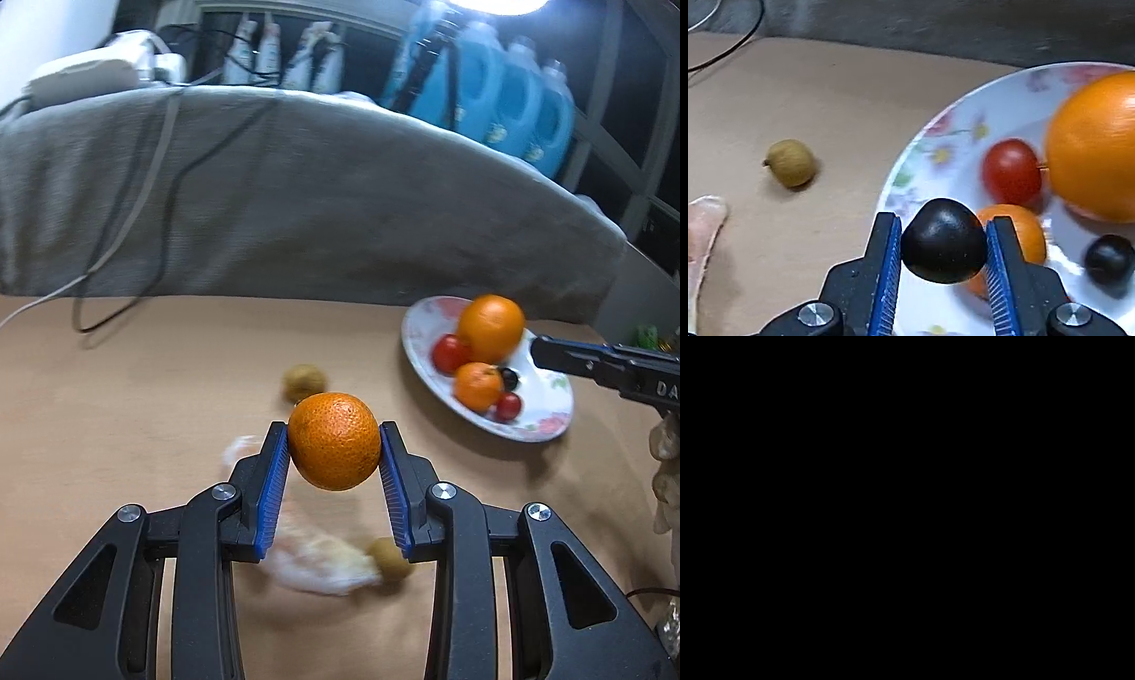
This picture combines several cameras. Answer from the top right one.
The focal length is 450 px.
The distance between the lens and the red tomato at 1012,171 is 20.1cm.
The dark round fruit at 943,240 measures 2.3cm across.
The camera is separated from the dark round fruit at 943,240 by 11.4cm.
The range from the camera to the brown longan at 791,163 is 24.7cm.
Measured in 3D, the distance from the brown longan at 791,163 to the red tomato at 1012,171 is 12.6cm.
